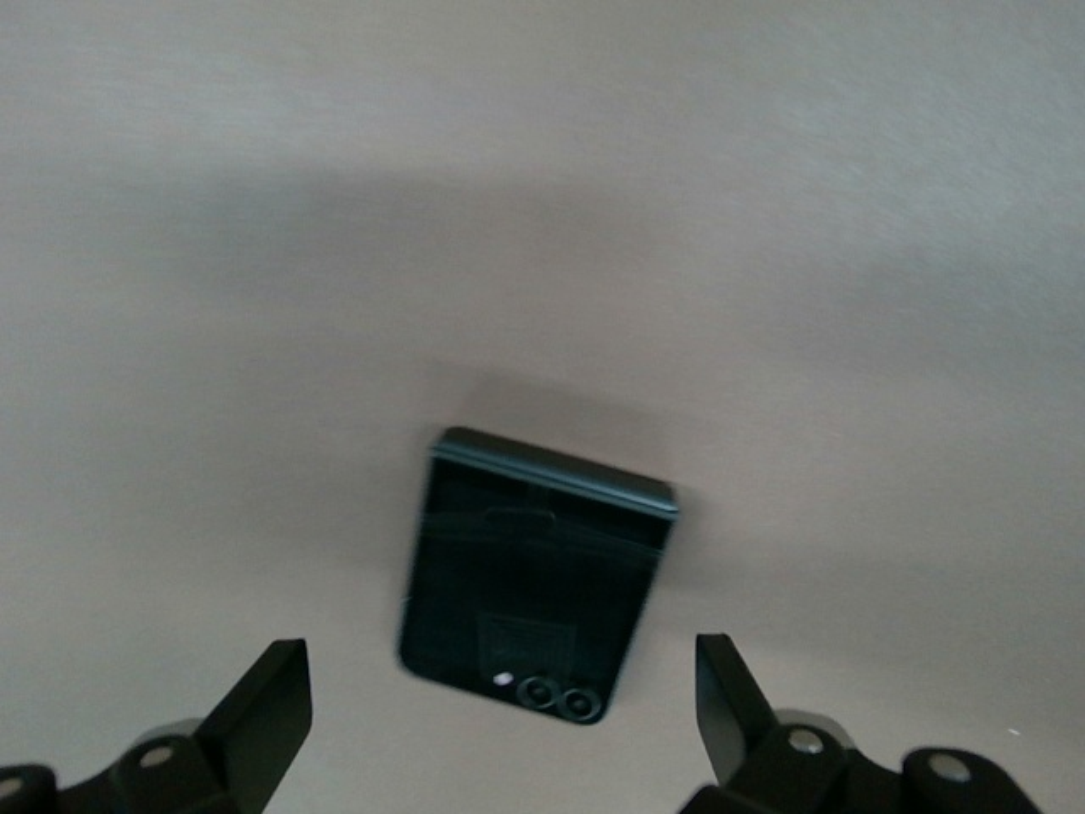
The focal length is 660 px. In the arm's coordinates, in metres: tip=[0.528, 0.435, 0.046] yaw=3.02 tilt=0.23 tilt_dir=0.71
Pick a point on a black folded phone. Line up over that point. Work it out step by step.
Black folded phone: pixel (534, 585)
Where the gripper would land: (522, 590)
Offset right in the image: about 0.003 m
Offset up in the image: about 0.001 m
Image right, in the arm's axes = (cos(yaw), sin(yaw)) = (cos(3.02), sin(3.02)) = (-0.993, 0.121)
Image up, in the arm's axes = (-sin(yaw), cos(yaw)) = (-0.121, -0.993)
Move = offset right * image right + offset up * image up = 0.003 * (-0.993, 0.121) + 0.001 * (-0.121, -0.993) = (-0.003, -0.001) m
Goal = tip + move = (0.528, 0.435) + (-0.003, -0.001) = (0.525, 0.434) m
Distance to move = sqrt((-0.003)^2 + (-0.001)^2) = 0.003 m
Already lined up (within 0.02 m)? 0.003 < 0.02, so yes
